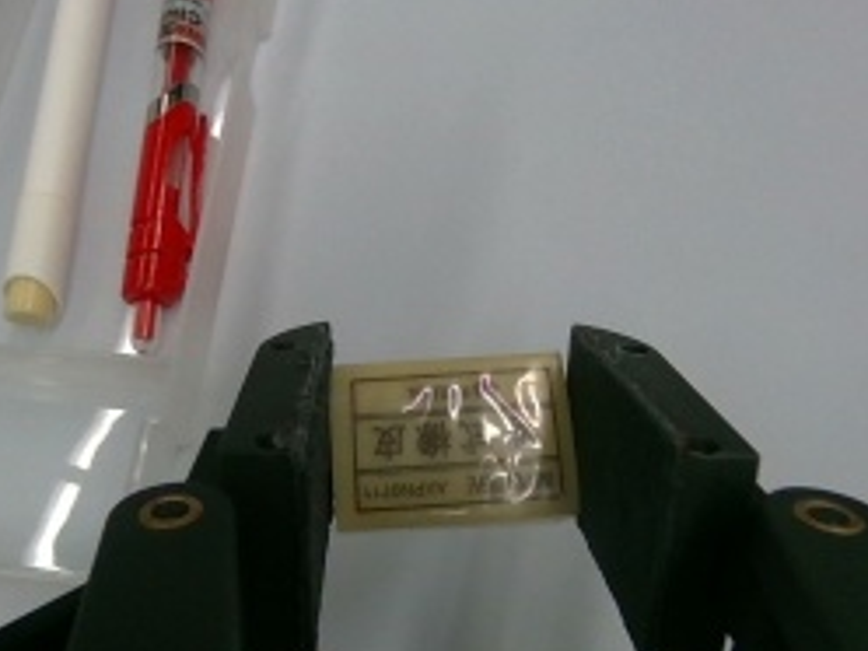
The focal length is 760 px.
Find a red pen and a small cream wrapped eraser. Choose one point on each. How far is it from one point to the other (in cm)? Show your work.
Red pen: pixel (173, 127), depth ≈ 17.6 cm
Small cream wrapped eraser: pixel (449, 442), depth ≈ 9.6 cm
Difference across the image ≈ 8.4 cm
Depth difference = 17.6 - 9.6 = 8.0 cm
Straight-line distance = sqrt(difference across the image^2 + depth difference^2) = sqrt(8.4^2 + 8.0^2) = 11.6 cm
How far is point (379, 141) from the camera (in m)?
0.18
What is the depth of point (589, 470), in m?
0.09
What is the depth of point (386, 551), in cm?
15.1
